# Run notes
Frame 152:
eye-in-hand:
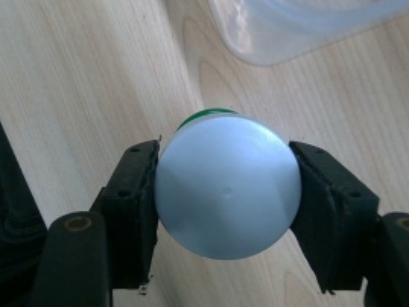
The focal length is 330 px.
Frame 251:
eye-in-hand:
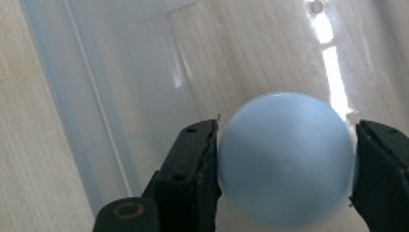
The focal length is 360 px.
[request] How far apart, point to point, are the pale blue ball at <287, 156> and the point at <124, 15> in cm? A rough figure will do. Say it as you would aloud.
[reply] Twelve centimetres
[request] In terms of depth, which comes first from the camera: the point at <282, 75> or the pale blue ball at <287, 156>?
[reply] The pale blue ball at <287, 156>
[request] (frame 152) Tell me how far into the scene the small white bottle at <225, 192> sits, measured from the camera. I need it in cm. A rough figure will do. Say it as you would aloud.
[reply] Nine centimetres
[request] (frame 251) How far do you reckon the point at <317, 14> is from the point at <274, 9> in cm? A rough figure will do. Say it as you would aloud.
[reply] Two centimetres
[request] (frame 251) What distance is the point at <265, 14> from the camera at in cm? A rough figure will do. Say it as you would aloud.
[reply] Seventeen centimetres
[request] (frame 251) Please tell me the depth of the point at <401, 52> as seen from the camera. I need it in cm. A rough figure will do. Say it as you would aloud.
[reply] Sixteen centimetres
